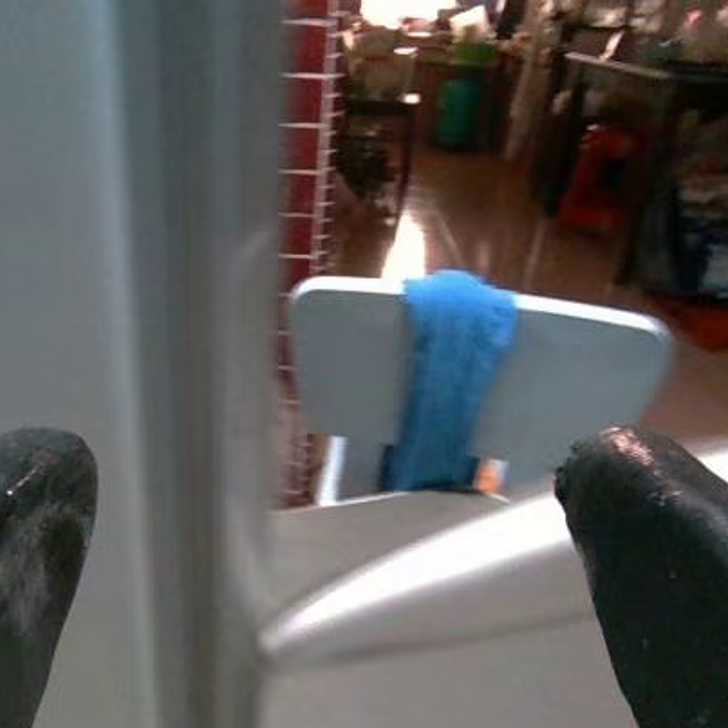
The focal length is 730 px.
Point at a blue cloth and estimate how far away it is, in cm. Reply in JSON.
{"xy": [450, 371], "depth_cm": 74.9}
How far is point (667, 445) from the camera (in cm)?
8.9
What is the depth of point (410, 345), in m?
0.771
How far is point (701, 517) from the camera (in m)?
0.074
